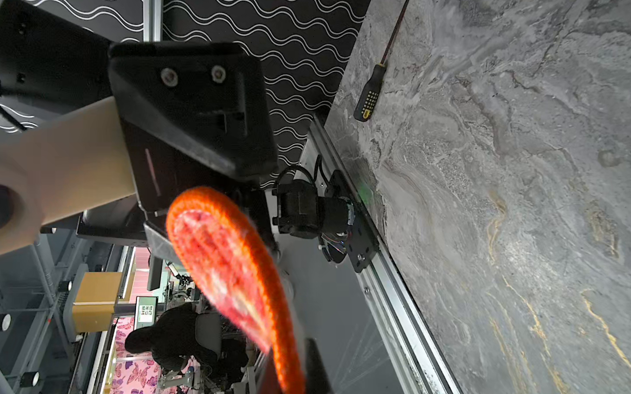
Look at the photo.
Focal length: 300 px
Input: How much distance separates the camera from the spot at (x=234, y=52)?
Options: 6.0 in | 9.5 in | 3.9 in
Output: 6.0 in
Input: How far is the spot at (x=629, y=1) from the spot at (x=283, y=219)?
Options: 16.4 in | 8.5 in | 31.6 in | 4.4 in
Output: 16.4 in
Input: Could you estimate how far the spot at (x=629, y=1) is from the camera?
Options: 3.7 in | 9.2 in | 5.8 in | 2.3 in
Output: 9.2 in
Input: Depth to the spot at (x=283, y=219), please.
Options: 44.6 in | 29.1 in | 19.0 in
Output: 19.0 in
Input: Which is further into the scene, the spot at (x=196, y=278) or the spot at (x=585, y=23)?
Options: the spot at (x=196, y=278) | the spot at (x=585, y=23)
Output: the spot at (x=585, y=23)
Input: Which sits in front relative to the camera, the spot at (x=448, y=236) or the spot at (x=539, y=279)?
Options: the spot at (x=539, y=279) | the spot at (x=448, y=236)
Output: the spot at (x=539, y=279)
